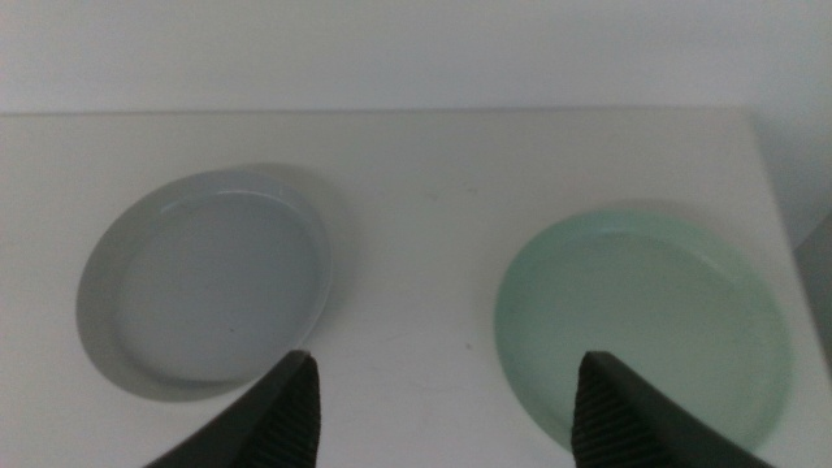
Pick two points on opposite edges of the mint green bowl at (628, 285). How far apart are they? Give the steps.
True span ≈ 18.0 cm
Edge pixels: (495, 330), (784, 330)
Span in pixels = 784 − 495 = 289 px
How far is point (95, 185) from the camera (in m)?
0.51
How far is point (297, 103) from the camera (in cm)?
52.5
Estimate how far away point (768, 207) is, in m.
0.43
